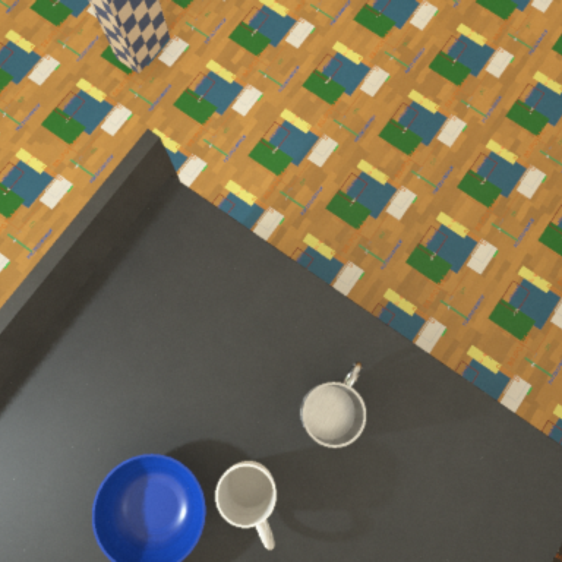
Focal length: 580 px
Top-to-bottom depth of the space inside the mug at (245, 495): 8.1 cm
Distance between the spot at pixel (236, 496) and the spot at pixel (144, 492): 12.0 cm
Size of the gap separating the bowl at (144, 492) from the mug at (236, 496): 1.9 cm
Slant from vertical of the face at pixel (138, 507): 87 deg
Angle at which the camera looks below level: 79 deg
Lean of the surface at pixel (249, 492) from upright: 90 deg
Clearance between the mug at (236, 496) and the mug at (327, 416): 6.7 cm
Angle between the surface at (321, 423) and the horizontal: 0 deg
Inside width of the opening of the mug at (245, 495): 6.6 cm
